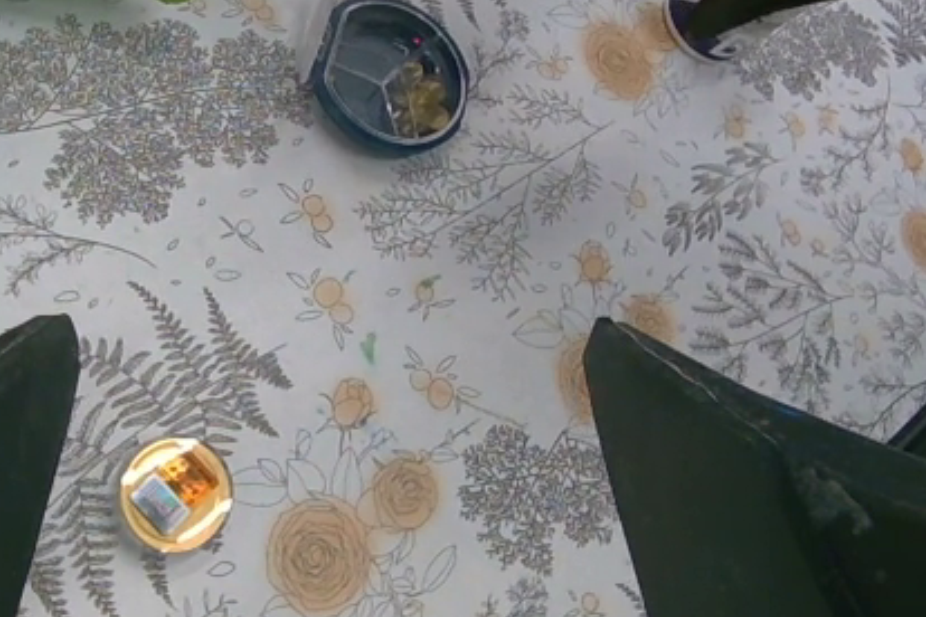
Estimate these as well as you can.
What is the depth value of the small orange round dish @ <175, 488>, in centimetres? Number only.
28.9
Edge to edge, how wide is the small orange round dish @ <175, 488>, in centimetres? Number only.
3.7
